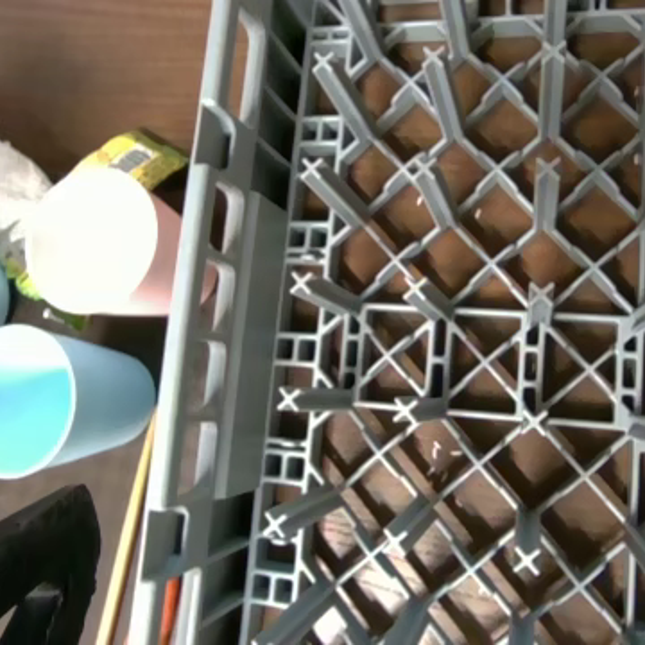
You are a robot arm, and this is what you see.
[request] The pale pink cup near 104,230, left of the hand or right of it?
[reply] Relative to my fingers, the pale pink cup near 104,230 is on my left.
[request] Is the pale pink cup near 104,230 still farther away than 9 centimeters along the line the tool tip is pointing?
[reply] Yes
